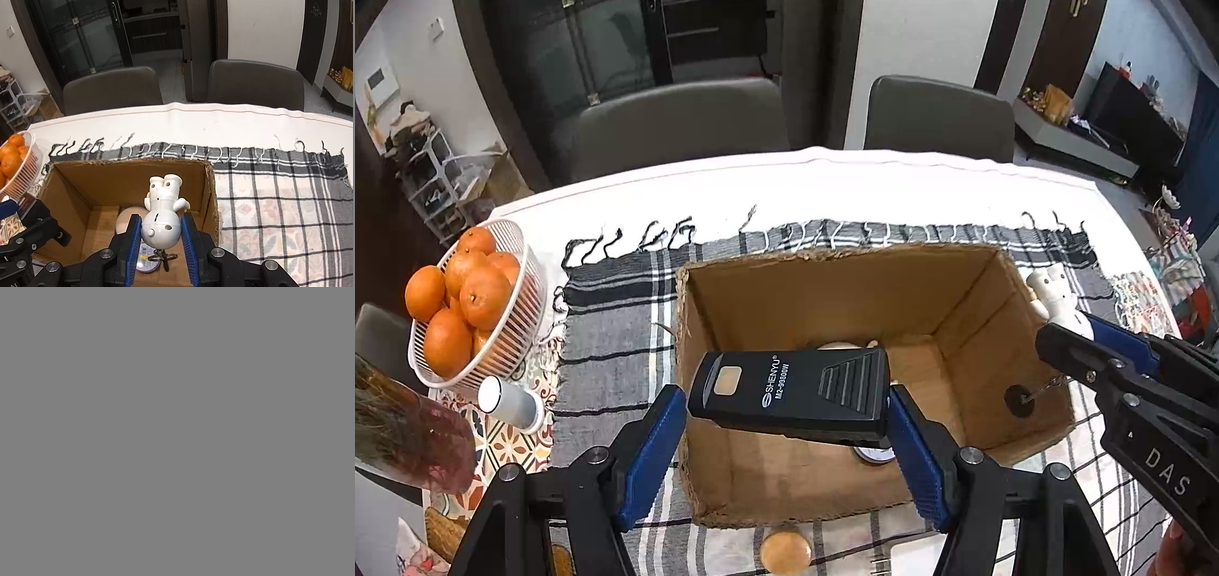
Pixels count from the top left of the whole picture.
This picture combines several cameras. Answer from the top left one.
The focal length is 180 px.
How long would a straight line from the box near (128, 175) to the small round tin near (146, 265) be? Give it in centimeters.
roughly 14.7 cm
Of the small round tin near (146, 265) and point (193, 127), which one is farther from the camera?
point (193, 127)
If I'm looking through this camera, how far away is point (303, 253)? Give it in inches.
roughly 9.1 in
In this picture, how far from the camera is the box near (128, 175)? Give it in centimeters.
roughly 23.4 cm
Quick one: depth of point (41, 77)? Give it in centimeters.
roughly 123.3 cm
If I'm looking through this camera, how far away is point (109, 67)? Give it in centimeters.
roughly 137.4 cm
